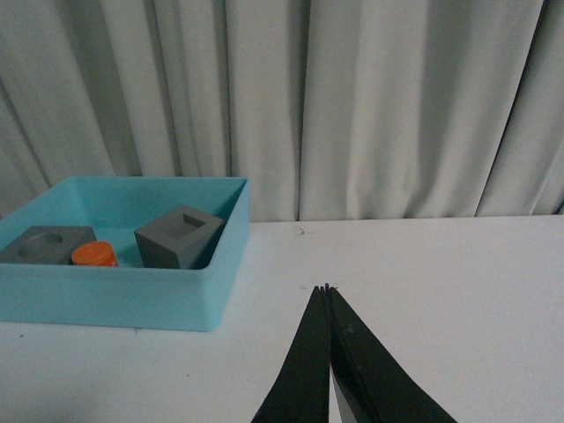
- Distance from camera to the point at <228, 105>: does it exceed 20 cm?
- yes
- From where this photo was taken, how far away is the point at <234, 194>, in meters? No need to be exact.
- About 0.59 m.
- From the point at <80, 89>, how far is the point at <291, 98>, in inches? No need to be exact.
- Best guess: 13 in.
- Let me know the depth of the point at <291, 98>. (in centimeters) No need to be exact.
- Estimated at 53 cm.
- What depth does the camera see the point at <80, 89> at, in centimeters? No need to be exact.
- It's roughly 53 cm from the lens.
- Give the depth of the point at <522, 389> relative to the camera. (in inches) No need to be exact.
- Looks like 14 in.
